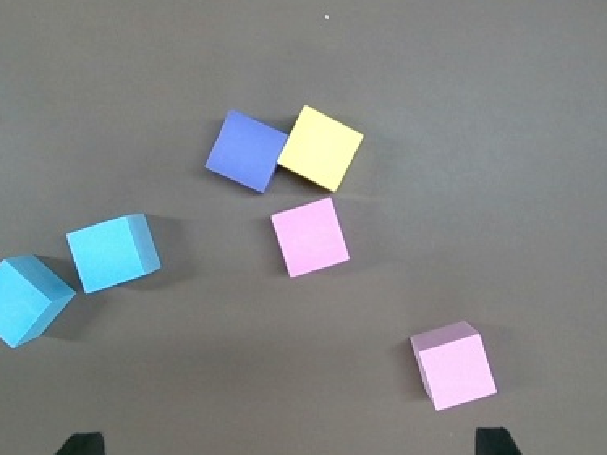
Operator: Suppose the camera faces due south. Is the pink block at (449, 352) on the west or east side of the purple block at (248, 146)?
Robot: West.
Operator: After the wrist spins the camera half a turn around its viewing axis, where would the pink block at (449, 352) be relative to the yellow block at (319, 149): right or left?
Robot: Left.
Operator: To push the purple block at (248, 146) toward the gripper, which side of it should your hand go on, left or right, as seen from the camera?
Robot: Left.
